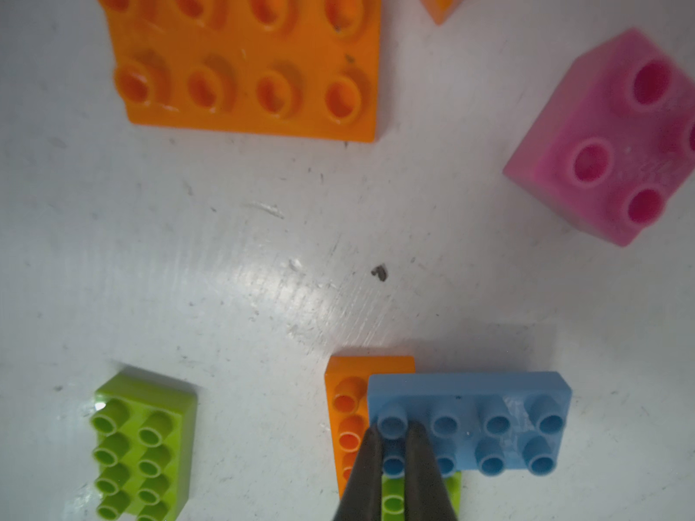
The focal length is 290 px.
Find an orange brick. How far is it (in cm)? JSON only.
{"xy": [250, 66], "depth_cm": 6.8}
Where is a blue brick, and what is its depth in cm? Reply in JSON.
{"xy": [491, 417], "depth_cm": 8.7}
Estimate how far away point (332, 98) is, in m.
0.072
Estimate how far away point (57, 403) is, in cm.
10.9
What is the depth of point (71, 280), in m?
0.092
